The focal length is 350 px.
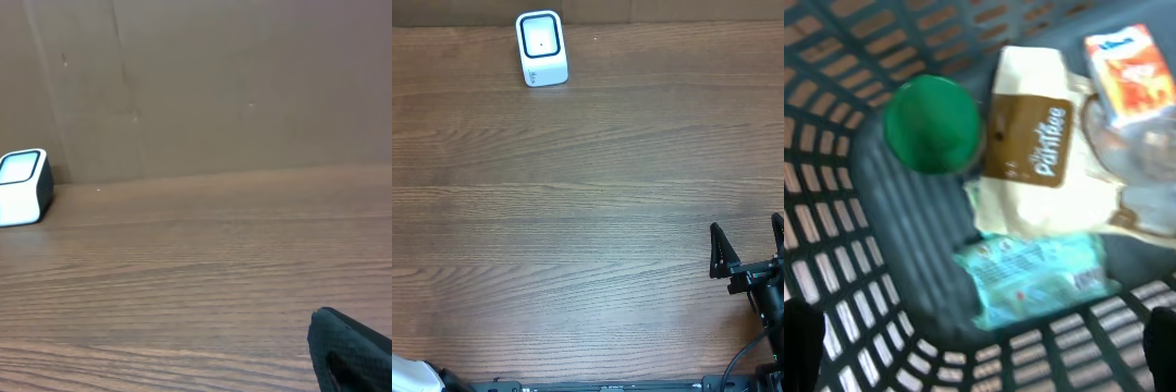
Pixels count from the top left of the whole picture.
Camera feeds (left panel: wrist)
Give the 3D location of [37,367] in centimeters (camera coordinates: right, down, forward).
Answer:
(-14.0, 15.3, 29.5)

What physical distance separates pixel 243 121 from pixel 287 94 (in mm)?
77

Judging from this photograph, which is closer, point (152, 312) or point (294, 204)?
point (152, 312)

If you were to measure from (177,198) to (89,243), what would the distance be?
6.32 inches

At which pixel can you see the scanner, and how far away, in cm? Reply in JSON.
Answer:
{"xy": [17, 188], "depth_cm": 51.6}

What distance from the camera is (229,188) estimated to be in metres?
0.576

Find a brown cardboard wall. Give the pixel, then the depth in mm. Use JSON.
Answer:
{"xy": [231, 76], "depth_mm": 564}

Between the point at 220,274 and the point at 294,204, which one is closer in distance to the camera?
the point at 220,274

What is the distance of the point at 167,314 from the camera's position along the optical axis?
1.131ft

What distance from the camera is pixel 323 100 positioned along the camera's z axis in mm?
572

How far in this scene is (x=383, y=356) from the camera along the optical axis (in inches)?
2.86

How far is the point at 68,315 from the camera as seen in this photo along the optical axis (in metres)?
0.351

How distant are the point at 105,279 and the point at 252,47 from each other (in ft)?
1.300

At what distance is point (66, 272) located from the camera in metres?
0.416

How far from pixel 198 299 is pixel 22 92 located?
49.0 cm

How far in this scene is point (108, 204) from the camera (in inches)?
22.50

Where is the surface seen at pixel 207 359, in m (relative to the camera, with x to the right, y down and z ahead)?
(0.009, 0.136, 0.296)

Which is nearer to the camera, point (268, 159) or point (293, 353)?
point (293, 353)

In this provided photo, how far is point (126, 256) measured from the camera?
43.6 cm
